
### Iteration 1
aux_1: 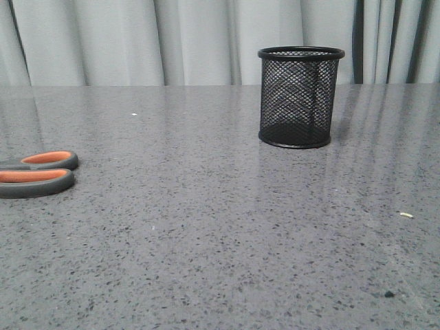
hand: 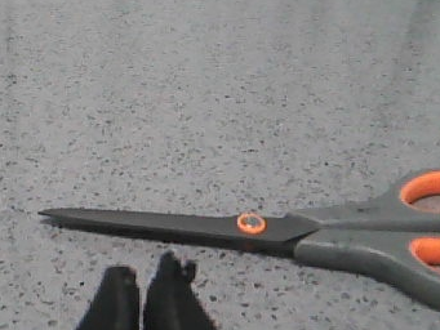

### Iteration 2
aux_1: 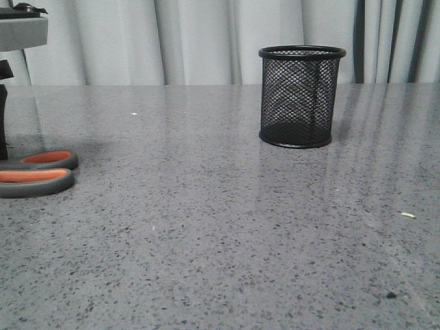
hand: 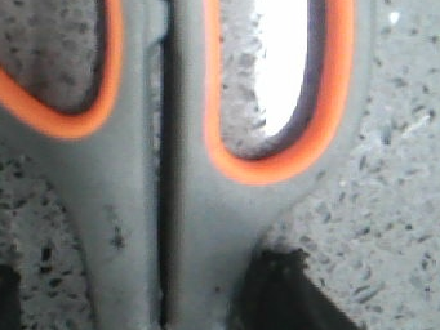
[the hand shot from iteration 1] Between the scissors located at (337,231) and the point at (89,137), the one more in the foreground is the scissors located at (337,231).
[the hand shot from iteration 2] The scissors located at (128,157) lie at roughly 4.3 in from the camera.
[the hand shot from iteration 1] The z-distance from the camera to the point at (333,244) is 9.4 in.
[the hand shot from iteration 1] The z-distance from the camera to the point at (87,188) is 10.6 in.
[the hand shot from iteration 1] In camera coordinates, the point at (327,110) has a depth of 14.1 in.
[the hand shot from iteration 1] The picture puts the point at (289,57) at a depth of 16.6 in.
